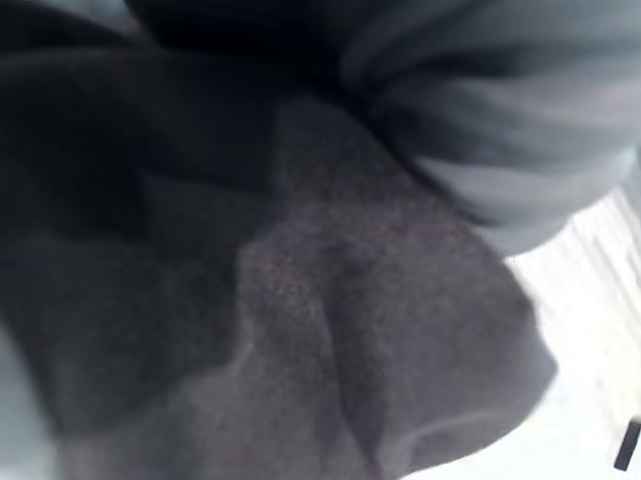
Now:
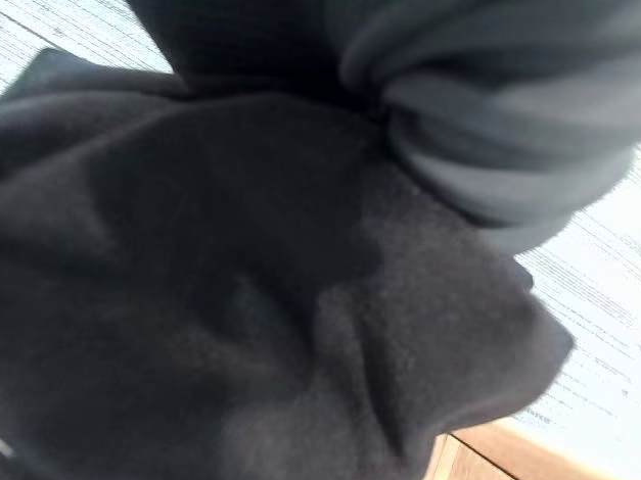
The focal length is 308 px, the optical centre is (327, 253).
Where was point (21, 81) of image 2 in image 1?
out of view
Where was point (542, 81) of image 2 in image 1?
on the gripper
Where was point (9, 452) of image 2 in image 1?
out of view
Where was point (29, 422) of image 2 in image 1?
out of view
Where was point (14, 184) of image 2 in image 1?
out of view
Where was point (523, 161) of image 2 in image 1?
on the gripper
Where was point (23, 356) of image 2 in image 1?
out of view
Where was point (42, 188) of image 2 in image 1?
out of view
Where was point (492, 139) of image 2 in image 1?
on the gripper
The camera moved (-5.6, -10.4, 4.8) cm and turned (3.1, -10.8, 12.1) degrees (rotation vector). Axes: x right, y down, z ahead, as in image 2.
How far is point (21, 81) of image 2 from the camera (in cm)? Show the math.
Same point in image 1: out of view, so can't triangulate
Estimated depth ≈ 9.8 cm
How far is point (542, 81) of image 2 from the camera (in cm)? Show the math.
Same point in image 1: it moves with the camera, so can't triangulate
Estimated depth ≈ 5.3 cm
